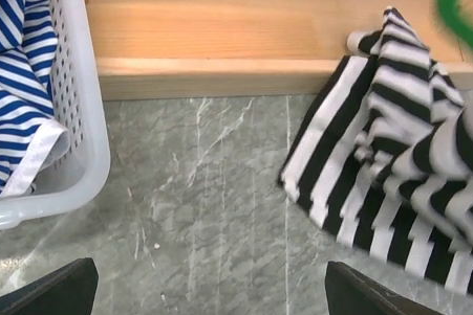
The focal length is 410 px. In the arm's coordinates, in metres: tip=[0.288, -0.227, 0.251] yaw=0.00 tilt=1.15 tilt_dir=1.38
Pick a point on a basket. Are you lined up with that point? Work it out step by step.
Basket: at (67, 185)
Spot straight below the gripper: (112, 293)
Offset right in the image ~ -0.048 m
Offset up in the image ~ 0.069 m
Image right, in the arm's axes = (cos(yaw), sin(yaw)) = (cos(0.00), sin(0.00)) = (1.000, 0.000)
Image up, in the arm's axes = (-sin(yaw), cos(yaw)) = (0.000, 1.000)
Move = offset right * image right + offset up * image up = -0.048 * (1.000, 0.000) + 0.069 * (0.000, 1.000) = (-0.048, 0.069) m
Target = tip + move = (0.288, -0.227) + (-0.048, 0.069) = (0.240, -0.158) m
Distance to move = sqrt((-0.048)**2 + 0.069**2) = 0.084 m
Lined up (within 0.02 m)? 0.084 >= 0.02, so no
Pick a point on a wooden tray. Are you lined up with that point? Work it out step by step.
Wooden tray: at (181, 31)
Spot straight below the gripper: (112, 293)
Offset right in the image ~ 0.047 m
Offset up in the image ~ 0.270 m
Image right, in the arm's axes = (cos(yaw), sin(yaw)) = (cos(0.00), sin(0.00)) = (1.000, 0.000)
Image up, in the arm's axes = (-sin(yaw), cos(yaw)) = (0.000, 1.000)
Move = offset right * image right + offset up * image up = 0.047 * (1.000, 0.000) + 0.270 * (0.000, 1.000) = (0.047, 0.270) m
Target = tip + move = (0.288, -0.227) + (0.047, 0.270) = (0.335, 0.043) m
Distance to move = sqrt(0.047**2 + 0.270**2) = 0.274 m
Lined up (within 0.02 m)? 0.274 >= 0.02, so no
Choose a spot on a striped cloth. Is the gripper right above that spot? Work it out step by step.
Striped cloth: at (401, 171)
Spot straight below the gripper: (112, 293)
Offset right in the image ~ 0.214 m
Offset up in the image ~ 0.106 m
Image right, in the arm's axes = (cos(yaw), sin(yaw)) = (cos(0.00), sin(0.00)) = (1.000, 0.000)
Image up, in the arm's axes = (-sin(yaw), cos(yaw)) = (0.000, 1.000)
Move = offset right * image right + offset up * image up = 0.214 * (1.000, 0.000) + 0.106 * (0.000, 1.000) = (0.214, 0.106) m
Target = tip + move = (0.288, -0.227) + (0.214, 0.106) = (0.502, -0.121) m
Distance to move = sqrt(0.214**2 + 0.106**2) = 0.239 m
Lined up (within 0.02 m)? 0.239 >= 0.02, so no
